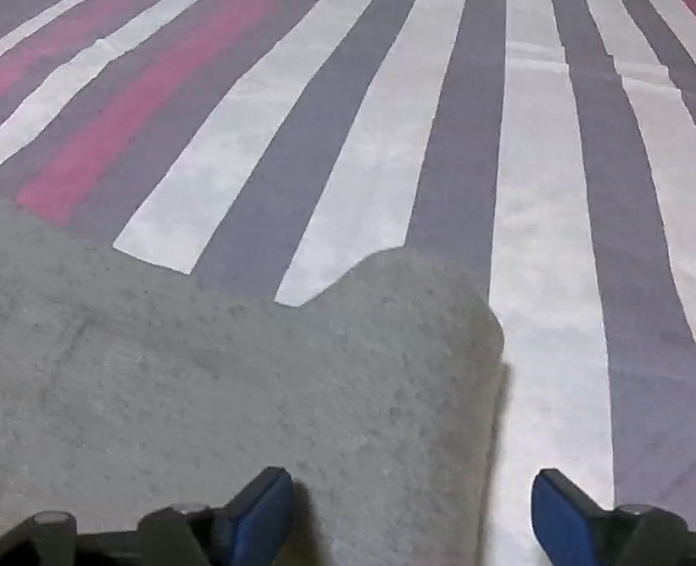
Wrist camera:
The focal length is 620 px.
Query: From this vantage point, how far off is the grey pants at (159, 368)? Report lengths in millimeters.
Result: 262mm
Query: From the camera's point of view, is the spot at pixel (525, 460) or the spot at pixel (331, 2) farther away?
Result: the spot at pixel (331, 2)
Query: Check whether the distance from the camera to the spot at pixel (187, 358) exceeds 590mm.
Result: nope
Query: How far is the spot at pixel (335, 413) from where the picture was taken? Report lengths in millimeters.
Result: 168mm
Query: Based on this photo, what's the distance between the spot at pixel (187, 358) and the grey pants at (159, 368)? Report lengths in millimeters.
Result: 13mm
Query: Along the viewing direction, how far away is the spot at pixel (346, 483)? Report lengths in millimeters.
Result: 153mm
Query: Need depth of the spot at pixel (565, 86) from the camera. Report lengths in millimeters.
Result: 486mm
